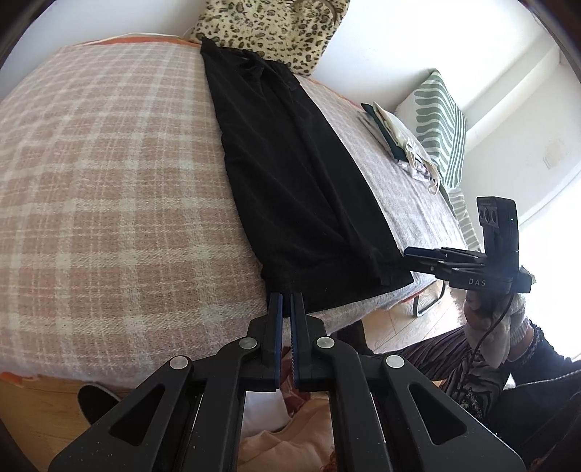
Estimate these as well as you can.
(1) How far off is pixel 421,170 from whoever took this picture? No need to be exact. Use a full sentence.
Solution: Looking through the camera, pixel 421,170 is about 50 centimetres away.
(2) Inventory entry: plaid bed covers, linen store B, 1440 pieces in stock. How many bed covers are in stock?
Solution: There are 1440 pieces in stock.
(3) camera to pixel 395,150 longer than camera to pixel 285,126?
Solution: Yes
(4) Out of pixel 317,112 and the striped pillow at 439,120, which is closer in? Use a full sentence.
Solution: In the comparison between pixel 317,112 and the striped pillow at 439,120, the closer to the camera is pixel 317,112.
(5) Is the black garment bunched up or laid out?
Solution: laid out lengthwise
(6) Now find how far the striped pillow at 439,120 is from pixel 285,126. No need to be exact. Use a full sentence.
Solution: The vector from pixel 285,126 to the striped pillow at 439,120 has a length of 87 centimetres.
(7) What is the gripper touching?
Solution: the edge of a black garment
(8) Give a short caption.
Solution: Two grippers handling clothing on a bed
